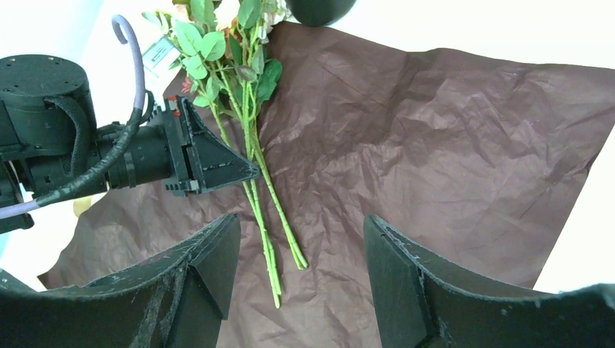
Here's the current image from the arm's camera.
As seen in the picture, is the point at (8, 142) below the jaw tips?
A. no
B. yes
A
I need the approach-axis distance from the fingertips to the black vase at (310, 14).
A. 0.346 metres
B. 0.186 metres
A
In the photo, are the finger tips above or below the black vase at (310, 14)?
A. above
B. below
B
